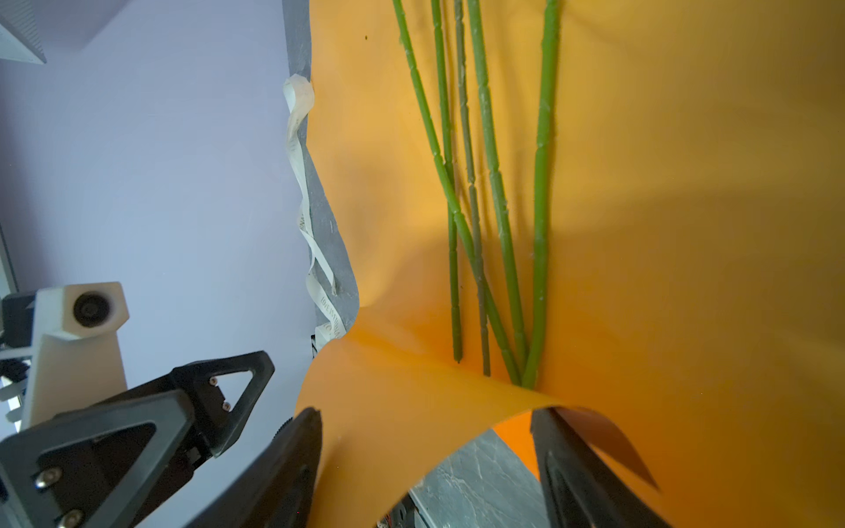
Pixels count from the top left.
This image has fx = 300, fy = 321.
(1) Sweeping your eyes across the image from right to left, which do you reach first, the green stem at (x=552, y=17) or the limp cream printed ribbon at (x=297, y=89)?
Solution: the green stem
(2) With one ping from a sonar on the camera, would it pick up the echo off the limp cream printed ribbon at (x=297, y=89) after the one off the green stem at (x=552, y=17)?
Solution: yes
(3) Suppose a person claims the green stem at (x=552, y=17) is farther from the lens than the limp cream printed ribbon at (x=297, y=89). Is that person right or wrong?
Solution: wrong
(4) A person facing the same way as the camera: which side of the limp cream printed ribbon at (x=297, y=89) is the green stem at (x=552, y=17) on for them, left or right?
Solution: right
